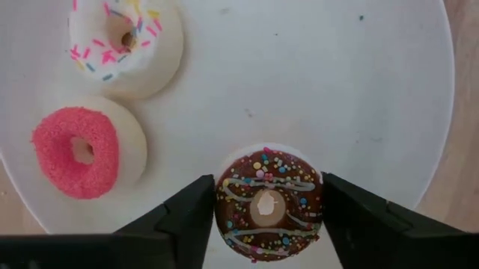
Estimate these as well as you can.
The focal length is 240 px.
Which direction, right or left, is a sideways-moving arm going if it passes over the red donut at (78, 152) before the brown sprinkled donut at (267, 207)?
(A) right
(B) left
(A)
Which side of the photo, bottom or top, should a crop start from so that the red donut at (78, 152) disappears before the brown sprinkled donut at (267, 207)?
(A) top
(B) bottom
(A)
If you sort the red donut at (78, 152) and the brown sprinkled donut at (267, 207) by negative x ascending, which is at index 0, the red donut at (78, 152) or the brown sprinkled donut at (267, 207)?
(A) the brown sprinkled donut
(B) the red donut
(A)
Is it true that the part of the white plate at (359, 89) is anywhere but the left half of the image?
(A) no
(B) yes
(B)
